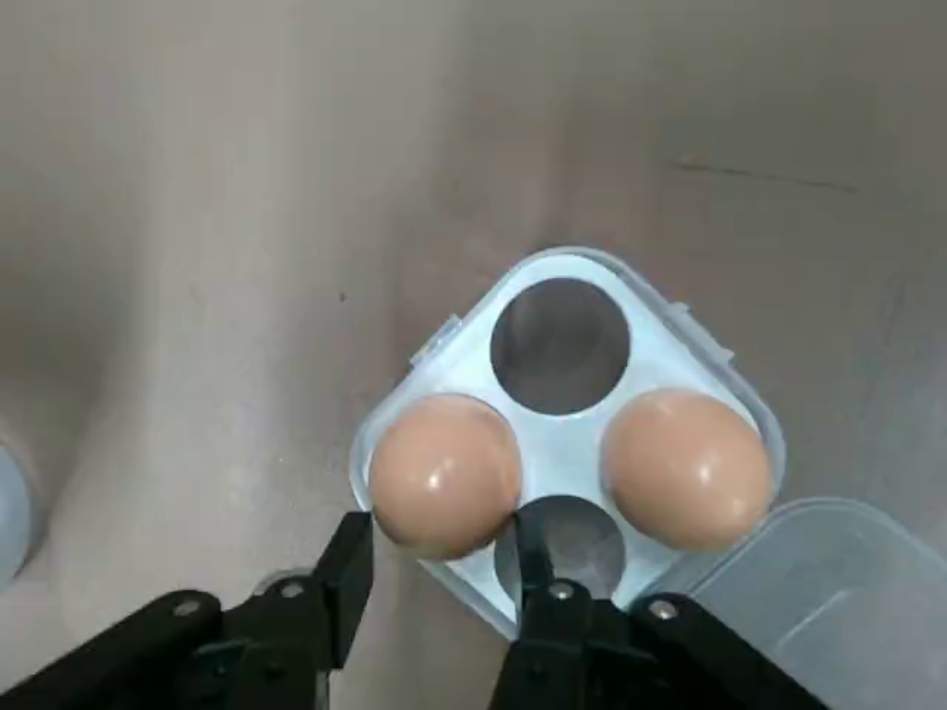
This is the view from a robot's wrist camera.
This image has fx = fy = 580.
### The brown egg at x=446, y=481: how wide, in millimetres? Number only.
39

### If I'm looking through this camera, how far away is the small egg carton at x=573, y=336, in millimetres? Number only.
192

